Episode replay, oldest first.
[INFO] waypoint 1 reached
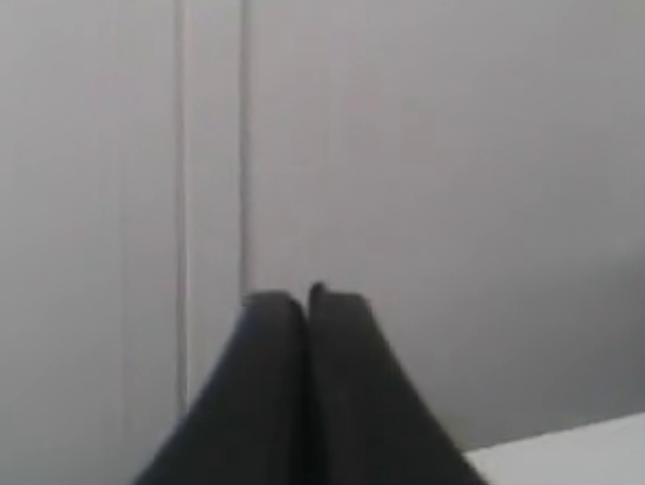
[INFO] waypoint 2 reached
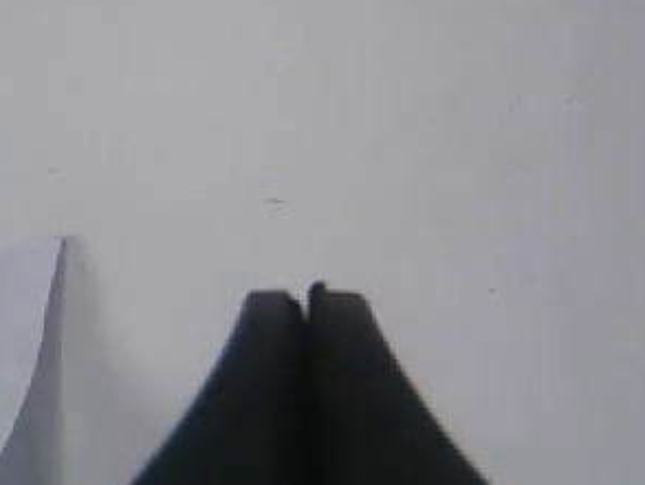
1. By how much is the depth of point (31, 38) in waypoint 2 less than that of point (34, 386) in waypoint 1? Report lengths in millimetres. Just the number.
621
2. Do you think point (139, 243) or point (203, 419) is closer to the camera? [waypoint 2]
point (203, 419)
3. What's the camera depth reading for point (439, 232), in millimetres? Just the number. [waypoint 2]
365
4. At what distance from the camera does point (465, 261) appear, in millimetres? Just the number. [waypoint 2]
361
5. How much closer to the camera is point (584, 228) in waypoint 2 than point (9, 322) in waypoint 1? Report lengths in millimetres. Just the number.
650
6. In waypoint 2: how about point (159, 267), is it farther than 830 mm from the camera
no
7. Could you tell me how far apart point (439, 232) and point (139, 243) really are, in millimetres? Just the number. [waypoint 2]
104
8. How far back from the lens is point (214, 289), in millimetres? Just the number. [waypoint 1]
1052
